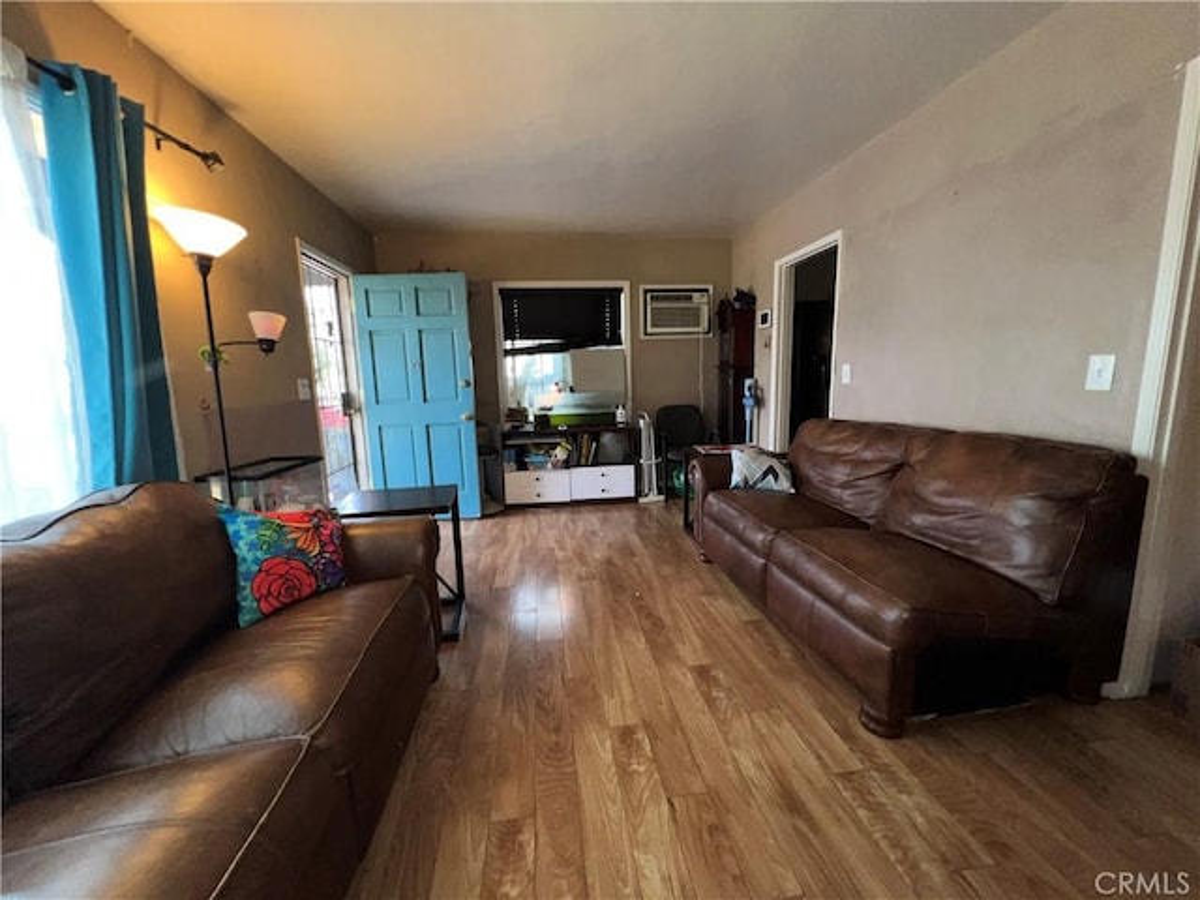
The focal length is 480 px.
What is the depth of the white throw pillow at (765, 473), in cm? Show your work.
Edge pixels: (731, 467), (791, 472)
Actual span ≈ 34.4 cm
Span in the image = sqrt((791 - 731)^2 + (472 - 467)^2) = 60 px
Depth = focal length * actual span / span in the image = 480 * 34.4 / 60 = 275.2 cm
